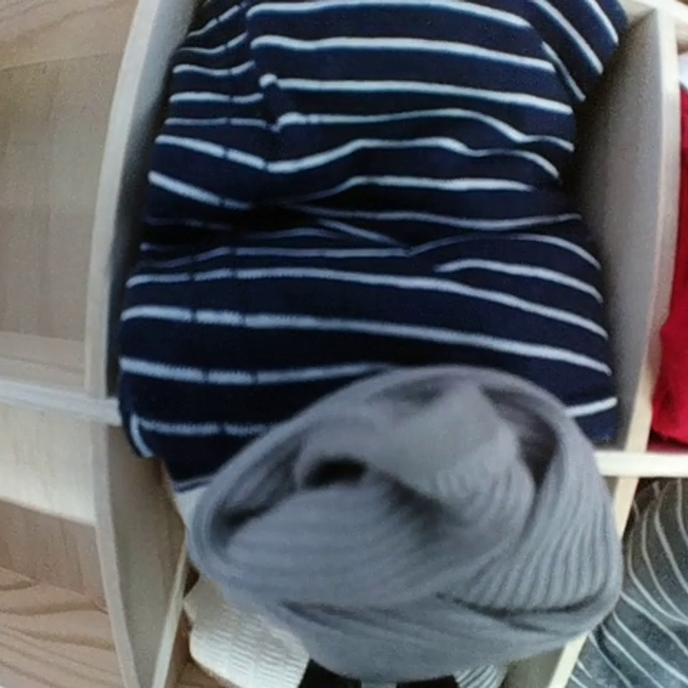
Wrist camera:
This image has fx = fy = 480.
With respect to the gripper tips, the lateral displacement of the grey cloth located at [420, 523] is 0.4 cm to the right.
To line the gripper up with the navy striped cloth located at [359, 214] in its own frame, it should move 0.3 cm to the left and 7.7 cm up.
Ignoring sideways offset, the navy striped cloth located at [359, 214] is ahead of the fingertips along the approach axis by 0.8 cm.
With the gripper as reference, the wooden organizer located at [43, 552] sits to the left.
